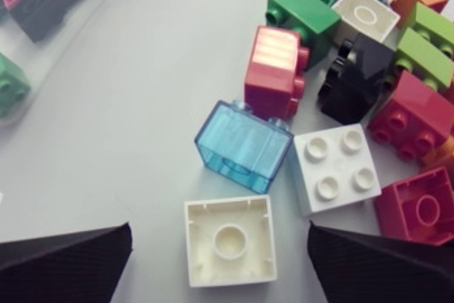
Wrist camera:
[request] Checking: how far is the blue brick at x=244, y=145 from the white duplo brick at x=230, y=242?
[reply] 35 millimeters.
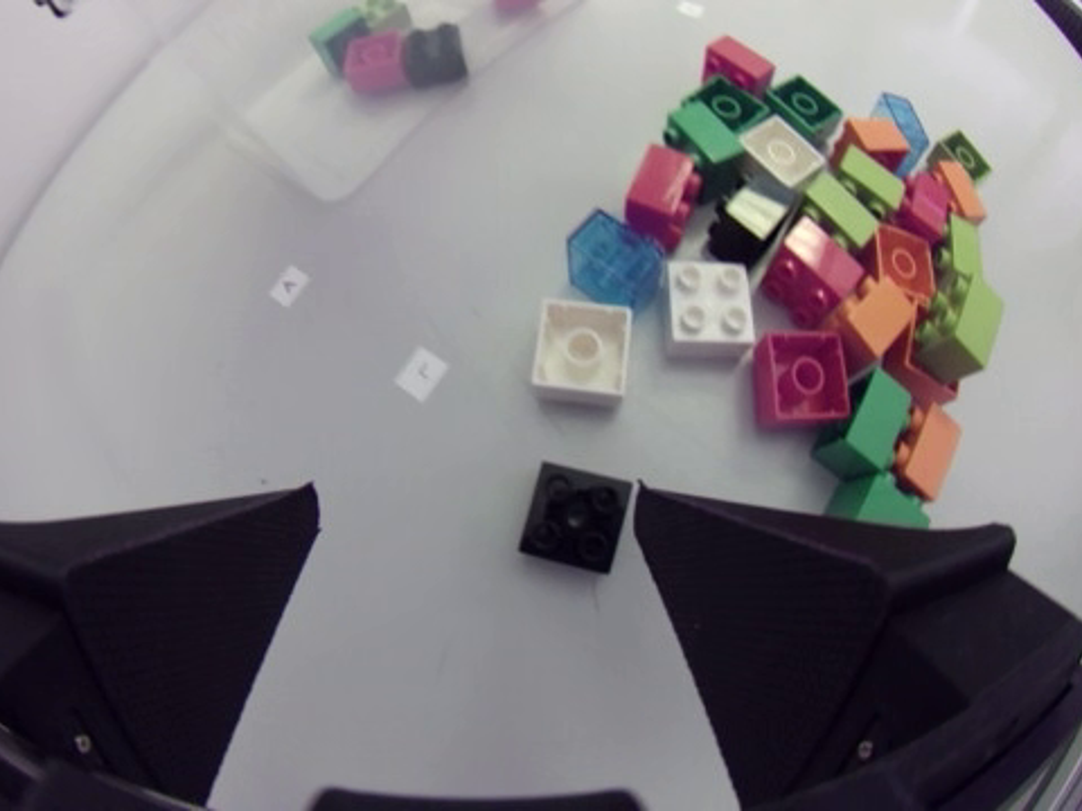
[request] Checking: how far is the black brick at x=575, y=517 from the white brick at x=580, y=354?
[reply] 57 millimeters.
